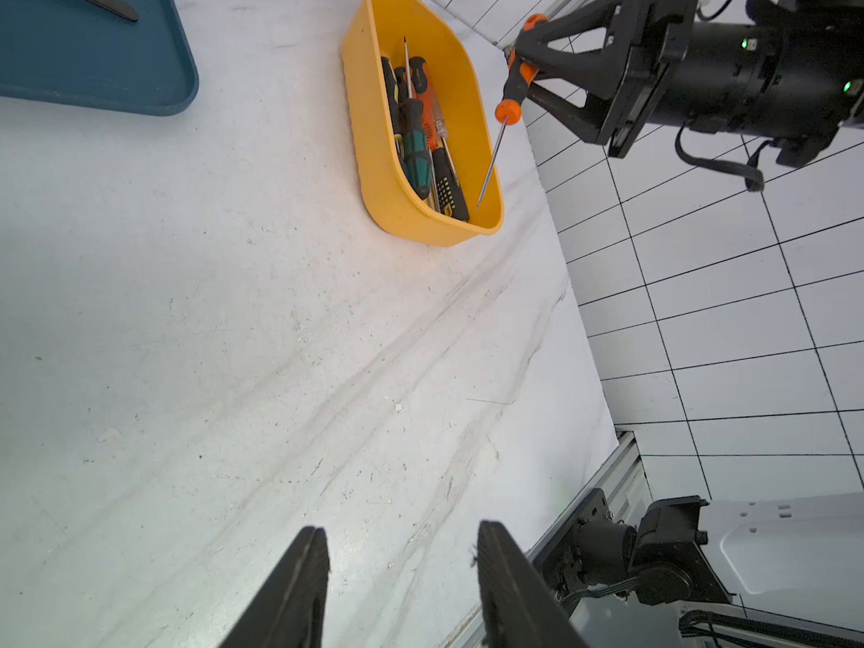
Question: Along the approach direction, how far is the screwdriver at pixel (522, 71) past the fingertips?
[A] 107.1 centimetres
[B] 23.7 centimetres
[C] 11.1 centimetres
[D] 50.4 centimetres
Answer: B

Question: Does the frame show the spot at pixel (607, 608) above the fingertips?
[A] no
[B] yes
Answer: A

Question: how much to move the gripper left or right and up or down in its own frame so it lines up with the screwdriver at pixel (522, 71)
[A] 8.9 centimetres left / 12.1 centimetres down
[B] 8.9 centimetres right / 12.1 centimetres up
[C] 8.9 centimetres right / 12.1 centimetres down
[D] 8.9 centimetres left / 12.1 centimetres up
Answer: B

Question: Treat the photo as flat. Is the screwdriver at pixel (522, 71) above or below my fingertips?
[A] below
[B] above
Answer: B

